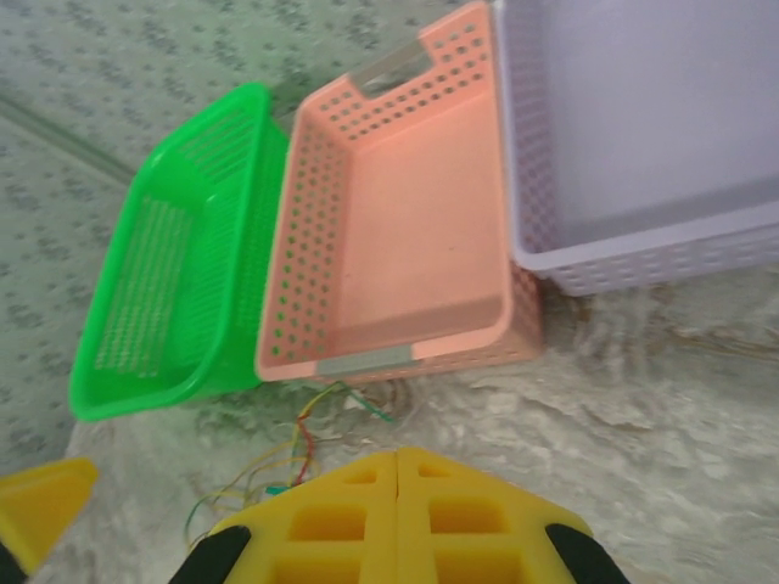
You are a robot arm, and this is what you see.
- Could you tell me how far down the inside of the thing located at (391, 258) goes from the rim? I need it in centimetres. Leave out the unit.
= 8.1
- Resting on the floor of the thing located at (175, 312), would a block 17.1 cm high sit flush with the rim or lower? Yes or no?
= No.
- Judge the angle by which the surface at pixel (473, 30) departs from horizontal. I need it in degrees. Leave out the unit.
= 84
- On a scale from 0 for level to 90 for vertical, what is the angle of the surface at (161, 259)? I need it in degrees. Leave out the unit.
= 79
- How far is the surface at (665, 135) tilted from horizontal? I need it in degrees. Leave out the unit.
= 1
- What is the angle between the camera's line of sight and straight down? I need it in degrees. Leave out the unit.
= 42
